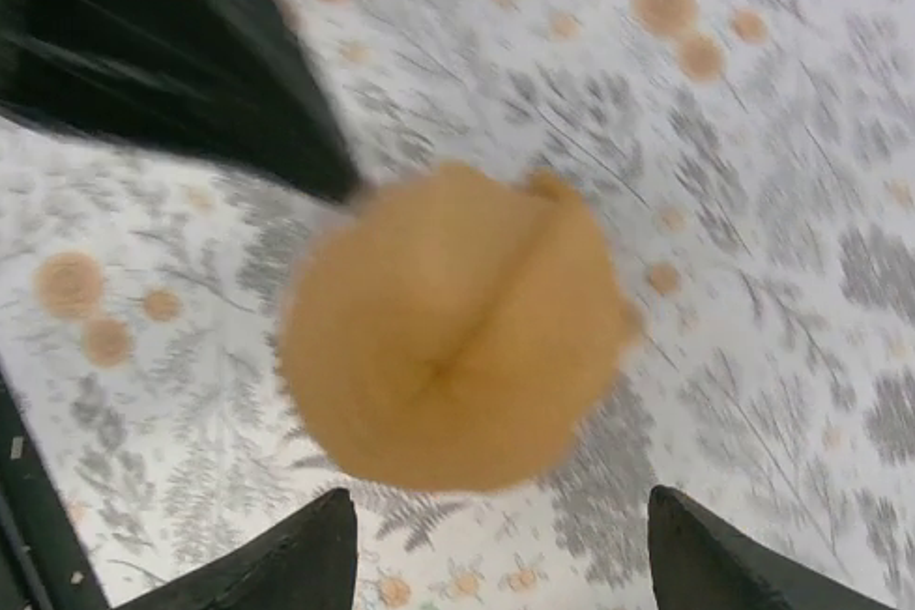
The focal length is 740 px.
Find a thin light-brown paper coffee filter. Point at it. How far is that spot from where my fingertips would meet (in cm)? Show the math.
Where the fingertips would meet: pixel (498, 509), depth ≈ 14.9 cm
Thin light-brown paper coffee filter: pixel (459, 326), depth ≈ 22.0 cm
Forward = object depth - fingertip depth = 22.0 - 14.9 = 7.1 cm
Right of the fingertips ≈ -1.3 cm
Down from the fingertips ≈ -4.6 cm
Total distance = √(forward² + right² + down²) = √(7.1² + (-1.3)² + (-4.6)²) = 8.6 cm
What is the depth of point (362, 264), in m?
0.219
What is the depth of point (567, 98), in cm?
45.5
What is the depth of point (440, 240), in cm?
21.8
